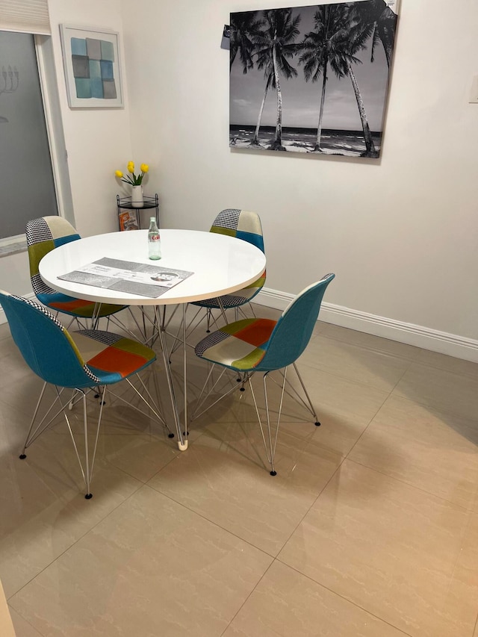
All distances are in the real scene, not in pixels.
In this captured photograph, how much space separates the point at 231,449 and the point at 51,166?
2786 millimetres

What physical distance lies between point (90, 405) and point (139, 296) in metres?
0.97

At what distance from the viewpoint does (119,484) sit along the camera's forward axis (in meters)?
2.13

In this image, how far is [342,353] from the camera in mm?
3258

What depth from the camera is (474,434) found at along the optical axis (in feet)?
8.16

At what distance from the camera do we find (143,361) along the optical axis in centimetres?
217

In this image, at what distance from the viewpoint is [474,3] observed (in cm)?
261

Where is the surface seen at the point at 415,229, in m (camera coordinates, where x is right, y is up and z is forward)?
(1.14, 0.57, 3.15)

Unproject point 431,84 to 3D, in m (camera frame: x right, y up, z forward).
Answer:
(1.12, 1.36, 2.84)

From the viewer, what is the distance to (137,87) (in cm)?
405

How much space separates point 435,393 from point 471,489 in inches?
30.4

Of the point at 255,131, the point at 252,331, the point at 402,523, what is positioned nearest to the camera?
the point at 402,523

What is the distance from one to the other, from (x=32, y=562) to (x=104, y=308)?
135cm

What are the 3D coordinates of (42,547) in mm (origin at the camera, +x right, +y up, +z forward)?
(-740, -862, 1839)

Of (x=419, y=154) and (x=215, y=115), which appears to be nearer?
(x=419, y=154)

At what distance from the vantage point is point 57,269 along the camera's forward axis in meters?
2.28

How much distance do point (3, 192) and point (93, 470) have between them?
231 centimetres

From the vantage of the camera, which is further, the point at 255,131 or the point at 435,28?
the point at 255,131

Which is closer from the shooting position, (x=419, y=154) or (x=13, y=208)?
(x=419, y=154)

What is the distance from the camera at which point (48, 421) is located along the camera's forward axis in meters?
2.51

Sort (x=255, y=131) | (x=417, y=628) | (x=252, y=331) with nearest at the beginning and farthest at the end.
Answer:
1. (x=417, y=628)
2. (x=252, y=331)
3. (x=255, y=131)

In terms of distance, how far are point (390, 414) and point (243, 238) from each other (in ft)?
4.53

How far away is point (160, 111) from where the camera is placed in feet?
13.1
